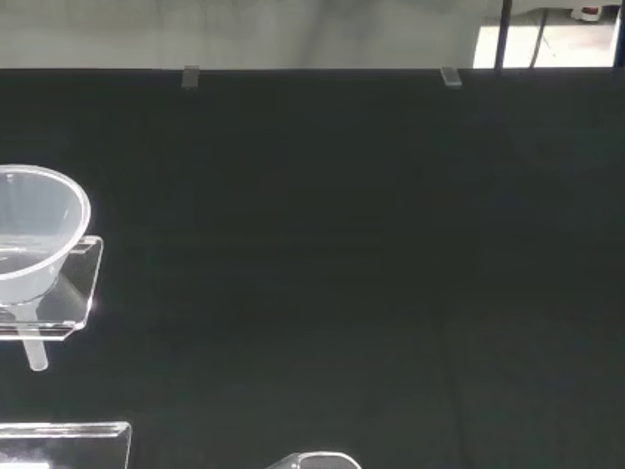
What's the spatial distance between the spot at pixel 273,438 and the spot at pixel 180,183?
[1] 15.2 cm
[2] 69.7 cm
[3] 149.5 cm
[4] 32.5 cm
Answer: 4
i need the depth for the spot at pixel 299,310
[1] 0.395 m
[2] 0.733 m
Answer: 2
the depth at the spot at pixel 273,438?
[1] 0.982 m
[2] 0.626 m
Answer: 2
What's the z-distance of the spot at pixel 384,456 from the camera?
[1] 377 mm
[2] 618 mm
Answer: 2
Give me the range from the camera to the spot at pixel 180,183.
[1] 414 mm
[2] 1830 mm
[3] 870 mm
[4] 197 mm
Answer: 3
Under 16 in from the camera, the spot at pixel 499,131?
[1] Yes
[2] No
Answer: 2
